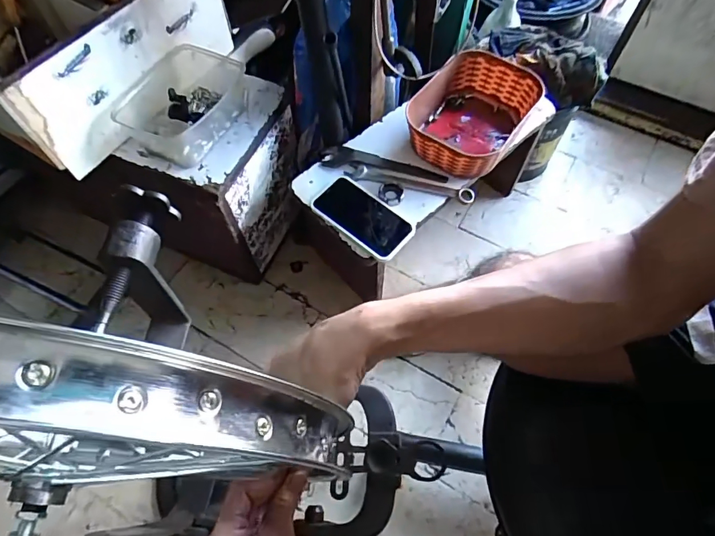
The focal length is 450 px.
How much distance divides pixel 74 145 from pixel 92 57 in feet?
0.385

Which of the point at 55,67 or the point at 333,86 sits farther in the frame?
the point at 333,86

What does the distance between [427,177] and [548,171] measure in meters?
0.421

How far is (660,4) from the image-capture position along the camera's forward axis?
0.871 m

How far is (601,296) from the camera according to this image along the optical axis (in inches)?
12.59

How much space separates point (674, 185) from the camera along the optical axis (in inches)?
37.90

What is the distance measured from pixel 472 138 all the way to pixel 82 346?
68.6cm

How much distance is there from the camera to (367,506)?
0.379 m

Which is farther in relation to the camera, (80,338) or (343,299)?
(343,299)

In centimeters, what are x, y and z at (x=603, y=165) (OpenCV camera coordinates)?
(54.7, -22.9, 99.9)

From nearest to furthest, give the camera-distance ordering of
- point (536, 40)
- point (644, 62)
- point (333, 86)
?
point (333, 86) → point (536, 40) → point (644, 62)

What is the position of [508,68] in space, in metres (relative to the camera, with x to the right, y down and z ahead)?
(0.245, -0.324, 0.728)

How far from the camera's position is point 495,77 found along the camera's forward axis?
0.749 metres

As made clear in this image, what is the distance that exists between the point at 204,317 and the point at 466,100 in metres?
0.626

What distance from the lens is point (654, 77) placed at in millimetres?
980

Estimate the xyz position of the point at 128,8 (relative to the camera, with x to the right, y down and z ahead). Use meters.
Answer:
(-0.294, -0.332, 0.576)

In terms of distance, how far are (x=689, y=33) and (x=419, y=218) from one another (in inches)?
27.80

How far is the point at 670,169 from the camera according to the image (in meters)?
0.972

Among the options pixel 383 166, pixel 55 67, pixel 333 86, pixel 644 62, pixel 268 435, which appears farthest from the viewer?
pixel 644 62

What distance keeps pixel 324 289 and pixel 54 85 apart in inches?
20.89

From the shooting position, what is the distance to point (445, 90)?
2.498 feet

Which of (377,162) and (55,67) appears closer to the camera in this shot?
(55,67)

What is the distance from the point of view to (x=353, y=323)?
1.056 feet
